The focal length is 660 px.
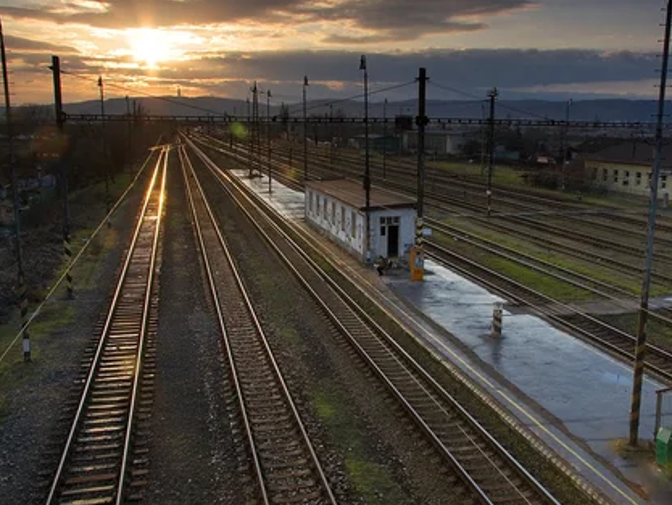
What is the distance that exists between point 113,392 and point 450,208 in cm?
3765

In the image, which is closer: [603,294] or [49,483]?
[49,483]

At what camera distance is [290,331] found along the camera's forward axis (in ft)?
68.7

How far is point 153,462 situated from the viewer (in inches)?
510

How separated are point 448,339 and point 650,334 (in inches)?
251

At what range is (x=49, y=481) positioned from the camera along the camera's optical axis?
12312 millimetres

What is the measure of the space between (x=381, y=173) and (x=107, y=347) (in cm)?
6187

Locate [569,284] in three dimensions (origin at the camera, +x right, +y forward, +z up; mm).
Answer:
(9562, 26474, -1324)

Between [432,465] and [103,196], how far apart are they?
2138 inches

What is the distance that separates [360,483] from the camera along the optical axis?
11.8 m

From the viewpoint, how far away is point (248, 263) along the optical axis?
3151 centimetres

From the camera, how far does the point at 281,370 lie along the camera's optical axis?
57.0ft

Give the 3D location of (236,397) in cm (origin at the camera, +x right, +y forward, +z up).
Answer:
(-230, 1570, -337)

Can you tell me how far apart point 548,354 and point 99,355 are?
40.9ft

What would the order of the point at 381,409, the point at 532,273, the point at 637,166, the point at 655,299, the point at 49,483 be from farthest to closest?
the point at 637,166 > the point at 532,273 > the point at 655,299 > the point at 381,409 > the point at 49,483

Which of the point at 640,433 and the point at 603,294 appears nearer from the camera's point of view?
the point at 640,433

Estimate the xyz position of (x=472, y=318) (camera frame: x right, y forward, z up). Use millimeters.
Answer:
(4597, 21948, -2216)

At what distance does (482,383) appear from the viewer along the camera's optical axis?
53.3 ft

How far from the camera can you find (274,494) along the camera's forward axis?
11.5 m

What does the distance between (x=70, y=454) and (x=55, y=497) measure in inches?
65.0

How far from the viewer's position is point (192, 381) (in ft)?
55.9

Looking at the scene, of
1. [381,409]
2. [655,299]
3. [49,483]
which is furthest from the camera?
[655,299]

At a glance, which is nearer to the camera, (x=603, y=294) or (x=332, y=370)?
(x=332, y=370)
